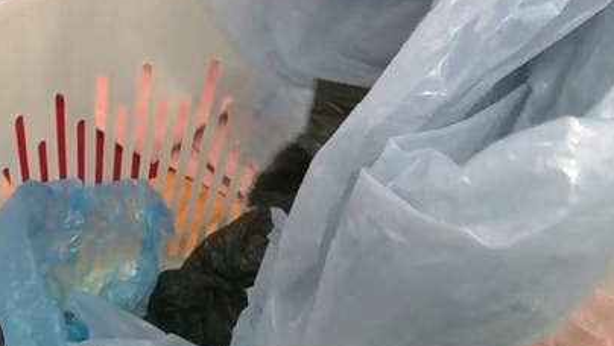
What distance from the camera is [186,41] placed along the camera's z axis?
1.200 ft

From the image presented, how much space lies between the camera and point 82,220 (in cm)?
36.0

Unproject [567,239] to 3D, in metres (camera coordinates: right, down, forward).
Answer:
(0.032, 0.009, 0.087)

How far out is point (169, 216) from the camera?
16.84 inches

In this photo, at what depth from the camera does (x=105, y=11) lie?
0.312 m

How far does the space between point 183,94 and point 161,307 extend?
0.143 metres

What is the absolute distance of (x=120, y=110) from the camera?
364 millimetres

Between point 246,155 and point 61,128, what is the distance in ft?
0.424

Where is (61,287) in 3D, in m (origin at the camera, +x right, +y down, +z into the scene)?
(-0.142, 0.066, 0.360)

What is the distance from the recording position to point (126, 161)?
389mm

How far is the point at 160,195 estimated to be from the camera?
0.423 m

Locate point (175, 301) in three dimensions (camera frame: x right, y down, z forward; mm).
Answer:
(-89, 86, 430)

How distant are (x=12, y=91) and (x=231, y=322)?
21.7 centimetres

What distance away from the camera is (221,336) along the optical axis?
426 mm

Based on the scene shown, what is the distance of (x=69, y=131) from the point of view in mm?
340
